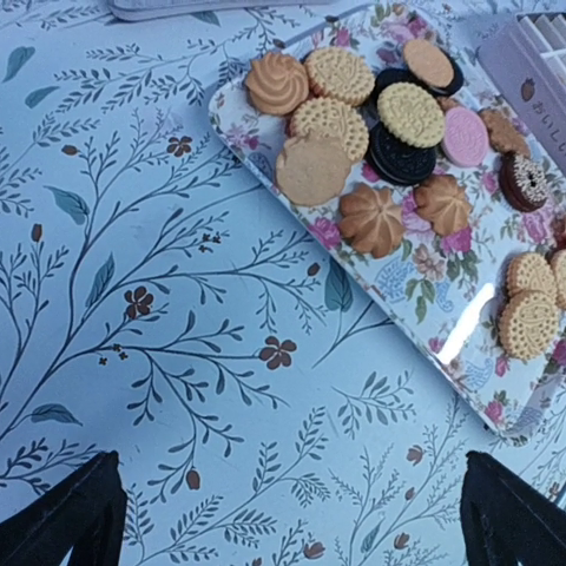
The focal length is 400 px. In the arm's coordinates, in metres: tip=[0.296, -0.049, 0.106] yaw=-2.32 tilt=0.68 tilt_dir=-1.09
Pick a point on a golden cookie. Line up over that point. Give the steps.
Golden cookie: pixel (324, 117)
Where the gripper would land: (237, 418)
Error right in the image ≈ 0.044 m
Error up in the image ≈ 0.168 m
Image right, in the arm's axes = (cos(yaw), sin(yaw)) = (cos(-2.32), sin(-2.32)) = (-0.681, -0.732)
Image up, in the arm's axes = (-sin(yaw), cos(yaw)) = (0.732, -0.681)
Move = error right × image right + error up × image up = 0.044 × (-0.681, -0.732) + 0.168 × (0.732, -0.681) = (0.093, -0.147) m
New position = tip + move = (0.296, -0.049) + (0.093, -0.147) = (0.389, -0.196) m
Length of the move = √(0.093² + (-0.147)²) = 0.174 m
Lined up already (within 0.02 m)? 0.174 ≥ 0.02, so no
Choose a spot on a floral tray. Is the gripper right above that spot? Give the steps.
Floral tray: pixel (440, 285)
Where the gripper would land: (237, 418)
Error right in the image ≈ 0.123 m
Error up in the image ≈ 0.073 m
Image right, in the arm's axes = (cos(yaw), sin(yaw)) = (cos(-2.32), sin(-2.32)) = (-0.681, -0.732)
Image up, in the arm's axes = (-sin(yaw), cos(yaw)) = (0.732, -0.681)
Move = error right × image right + error up × image up = 0.123 × (-0.681, -0.732) + 0.073 × (0.732, -0.681) = (-0.030, -0.140) m
New position = tip + move = (0.296, -0.049) + (-0.030, -0.140) = (0.266, -0.189) m
Length of the move = √((-0.030)² + (-0.140)²) = 0.143 m
Lined up (within 0.02 m)? 0.143 ≥ 0.02, so no
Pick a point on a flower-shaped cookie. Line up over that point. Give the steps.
Flower-shaped cookie: pixel (372, 226)
Where the gripper would land: (237, 418)
Error right in the image ≈ 0.071 m
Error up in the image ≈ 0.101 m
Image right, in the arm's axes = (cos(yaw), sin(yaw)) = (cos(-2.32), sin(-2.32)) = (-0.681, -0.732)
Image up, in the arm's axes = (-sin(yaw), cos(yaw)) = (0.732, -0.681)
Move = error right × image right + error up × image up = 0.071 × (-0.681, -0.732) + 0.101 × (0.732, -0.681) = (0.026, -0.121) m
New position = tip + move = (0.296, -0.049) + (0.026, -0.121) = (0.322, -0.170) m
Length of the move = √(0.026² + (-0.121)²) = 0.124 m
Lined up already (within 0.02 m)? 0.124 ≥ 0.02, so no
